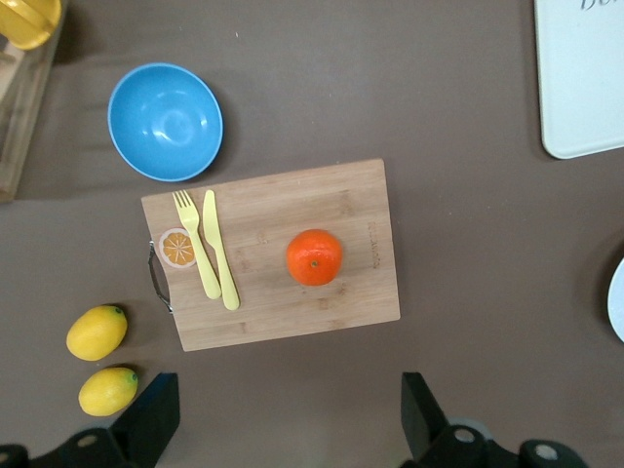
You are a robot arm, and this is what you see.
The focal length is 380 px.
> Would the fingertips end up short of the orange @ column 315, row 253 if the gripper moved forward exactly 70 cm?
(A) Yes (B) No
B
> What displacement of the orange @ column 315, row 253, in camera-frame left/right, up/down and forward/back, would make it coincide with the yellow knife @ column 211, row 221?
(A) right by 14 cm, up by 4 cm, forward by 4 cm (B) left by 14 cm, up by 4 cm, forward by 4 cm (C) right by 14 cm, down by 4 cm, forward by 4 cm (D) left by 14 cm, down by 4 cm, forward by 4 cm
B
